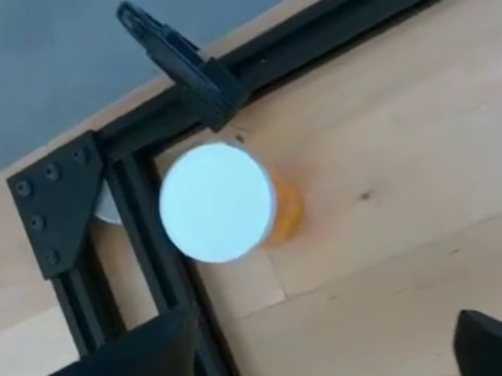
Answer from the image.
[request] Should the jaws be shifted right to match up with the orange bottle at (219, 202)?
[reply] No.
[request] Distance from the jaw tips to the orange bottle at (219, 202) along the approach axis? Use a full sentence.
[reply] Projected onto the approach axis, the distance from the fingertips to the orange bottle at (219, 202) comes to 7.9 centimetres.
